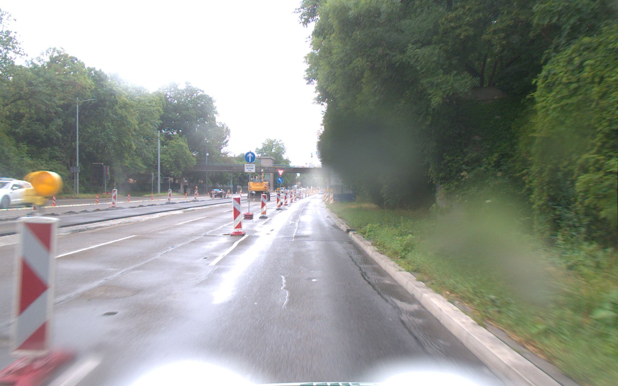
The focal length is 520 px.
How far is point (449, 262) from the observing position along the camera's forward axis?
8480 mm

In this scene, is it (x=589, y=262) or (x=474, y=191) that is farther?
(x=474, y=191)

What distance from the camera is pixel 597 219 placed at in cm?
980

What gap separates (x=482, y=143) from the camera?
16210mm

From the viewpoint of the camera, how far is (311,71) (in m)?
20.5

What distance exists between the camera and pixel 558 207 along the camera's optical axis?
35.3 ft

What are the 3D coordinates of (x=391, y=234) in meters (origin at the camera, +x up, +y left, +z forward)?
(-1.16, -2.10, 14.04)

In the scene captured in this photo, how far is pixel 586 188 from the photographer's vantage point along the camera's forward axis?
312 inches

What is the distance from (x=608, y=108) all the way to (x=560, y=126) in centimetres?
107

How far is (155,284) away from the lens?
8.37m

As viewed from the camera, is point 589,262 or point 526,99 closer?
point 589,262

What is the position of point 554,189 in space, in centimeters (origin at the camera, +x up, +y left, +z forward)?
(1, -494, 1068)

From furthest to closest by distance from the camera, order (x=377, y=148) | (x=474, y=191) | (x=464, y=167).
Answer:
(x=377, y=148), (x=464, y=167), (x=474, y=191)

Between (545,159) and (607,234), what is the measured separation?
6.35 feet

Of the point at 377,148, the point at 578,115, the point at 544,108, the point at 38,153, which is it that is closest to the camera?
the point at 578,115

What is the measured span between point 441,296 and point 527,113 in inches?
389

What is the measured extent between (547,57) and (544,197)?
2.99 meters

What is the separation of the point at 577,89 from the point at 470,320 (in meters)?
6.67

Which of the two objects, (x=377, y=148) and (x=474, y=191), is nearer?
(x=474, y=191)

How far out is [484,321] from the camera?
5471 mm

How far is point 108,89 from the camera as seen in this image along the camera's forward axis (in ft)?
191

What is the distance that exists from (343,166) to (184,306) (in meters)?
22.8

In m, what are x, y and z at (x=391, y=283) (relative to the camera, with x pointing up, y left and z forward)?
(-1.48, -1.29, 8.62)
